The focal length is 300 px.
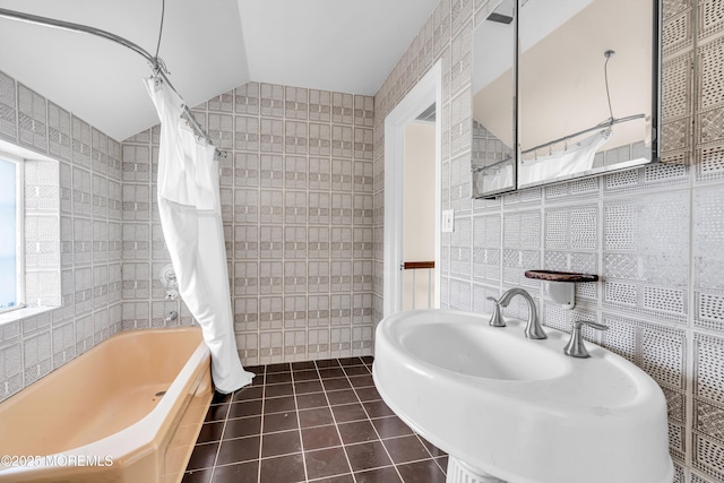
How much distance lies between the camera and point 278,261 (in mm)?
2605

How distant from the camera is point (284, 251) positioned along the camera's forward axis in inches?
103

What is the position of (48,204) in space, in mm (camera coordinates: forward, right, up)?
(1626, -1675, 199)

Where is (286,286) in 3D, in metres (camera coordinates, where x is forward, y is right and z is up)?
(2.62, -0.65, -0.39)

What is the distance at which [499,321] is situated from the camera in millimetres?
999

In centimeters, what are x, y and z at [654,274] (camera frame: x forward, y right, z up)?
(71, 68, -8)

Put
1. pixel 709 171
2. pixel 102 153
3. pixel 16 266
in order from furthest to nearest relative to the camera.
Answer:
pixel 102 153 → pixel 16 266 → pixel 709 171

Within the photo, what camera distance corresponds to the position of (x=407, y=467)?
57.3 inches

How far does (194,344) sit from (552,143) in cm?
255

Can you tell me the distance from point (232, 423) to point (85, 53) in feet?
6.81

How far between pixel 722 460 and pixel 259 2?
2415 mm

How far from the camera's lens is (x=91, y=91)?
66.2 inches

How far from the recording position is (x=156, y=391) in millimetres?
2131

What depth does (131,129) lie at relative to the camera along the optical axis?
7.25 feet

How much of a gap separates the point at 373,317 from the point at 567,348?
2.08 m

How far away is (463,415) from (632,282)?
0.58 meters

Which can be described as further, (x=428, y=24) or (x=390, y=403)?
(x=428, y=24)

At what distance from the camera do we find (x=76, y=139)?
1.79 metres

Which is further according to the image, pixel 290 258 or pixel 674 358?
pixel 290 258

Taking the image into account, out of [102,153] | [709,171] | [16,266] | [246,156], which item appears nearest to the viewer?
[709,171]

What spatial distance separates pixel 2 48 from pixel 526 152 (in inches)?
82.3

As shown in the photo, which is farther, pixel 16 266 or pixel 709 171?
pixel 16 266

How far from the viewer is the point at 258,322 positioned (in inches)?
101
